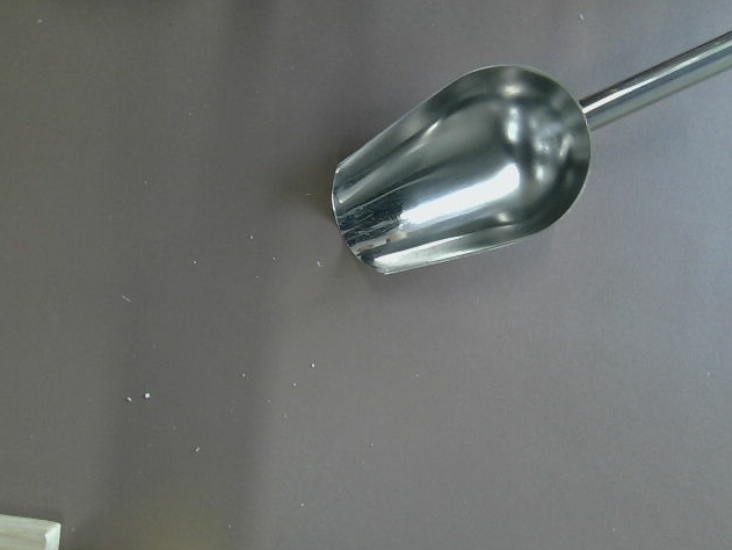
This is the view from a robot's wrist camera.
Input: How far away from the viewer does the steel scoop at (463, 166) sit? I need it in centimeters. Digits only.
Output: 31.6
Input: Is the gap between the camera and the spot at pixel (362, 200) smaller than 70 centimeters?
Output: Yes.
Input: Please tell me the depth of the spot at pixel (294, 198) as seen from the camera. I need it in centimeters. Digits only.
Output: 33.5
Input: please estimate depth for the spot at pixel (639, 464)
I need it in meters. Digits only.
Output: 0.350
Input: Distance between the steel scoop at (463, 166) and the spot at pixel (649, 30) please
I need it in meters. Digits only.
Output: 0.157
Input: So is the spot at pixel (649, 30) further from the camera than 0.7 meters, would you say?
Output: No.
